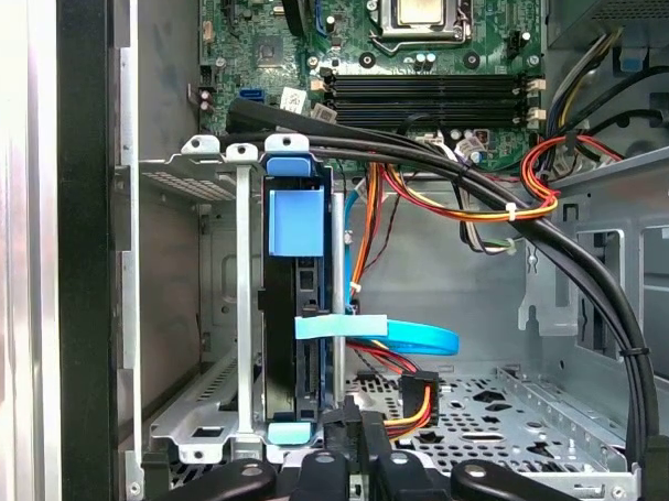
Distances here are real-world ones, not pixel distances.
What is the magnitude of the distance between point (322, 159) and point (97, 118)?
0.390 feet

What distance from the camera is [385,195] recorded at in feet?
1.073

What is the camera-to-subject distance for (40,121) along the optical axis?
0.328 meters

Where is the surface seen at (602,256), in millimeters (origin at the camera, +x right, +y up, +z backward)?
(195, -4, -317)

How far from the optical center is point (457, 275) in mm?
330

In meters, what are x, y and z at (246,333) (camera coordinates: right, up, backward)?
(-0.036, -0.033, -0.175)

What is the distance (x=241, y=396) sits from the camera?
0.175 metres

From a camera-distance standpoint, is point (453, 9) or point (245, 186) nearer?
point (245, 186)

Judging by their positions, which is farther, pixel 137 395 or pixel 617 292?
pixel 617 292

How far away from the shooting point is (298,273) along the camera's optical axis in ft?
0.579

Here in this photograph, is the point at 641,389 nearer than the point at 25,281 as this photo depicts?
Yes

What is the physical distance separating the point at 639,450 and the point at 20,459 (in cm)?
24.6

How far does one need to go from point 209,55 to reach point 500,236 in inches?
9.83

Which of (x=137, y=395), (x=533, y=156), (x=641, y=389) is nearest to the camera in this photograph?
(x=137, y=395)

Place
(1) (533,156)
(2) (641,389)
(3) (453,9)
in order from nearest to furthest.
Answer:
(2) (641,389)
(1) (533,156)
(3) (453,9)

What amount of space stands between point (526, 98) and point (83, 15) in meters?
0.267

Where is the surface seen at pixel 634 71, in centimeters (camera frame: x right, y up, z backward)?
(22.1, 13.2, -32.2)

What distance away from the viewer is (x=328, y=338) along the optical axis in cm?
18.5

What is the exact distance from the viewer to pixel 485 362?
328 millimetres

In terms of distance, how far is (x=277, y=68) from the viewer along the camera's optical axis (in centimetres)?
31.3

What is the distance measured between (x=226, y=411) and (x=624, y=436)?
0.199 meters

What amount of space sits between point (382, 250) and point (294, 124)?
4.94 inches

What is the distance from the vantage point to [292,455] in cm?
16.9
